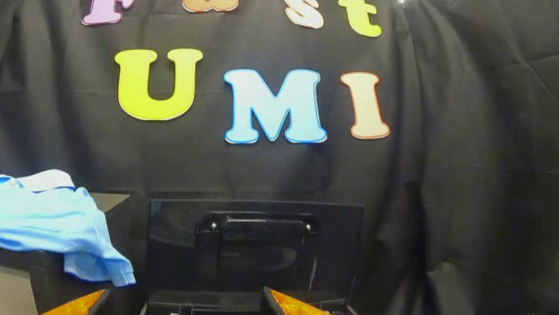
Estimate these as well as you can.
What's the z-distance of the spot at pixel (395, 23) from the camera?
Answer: approximately 129.7 centimeters
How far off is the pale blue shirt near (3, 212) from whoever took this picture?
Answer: approximately 18.7 centimeters
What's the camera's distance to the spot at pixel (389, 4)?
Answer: approximately 134.4 centimeters
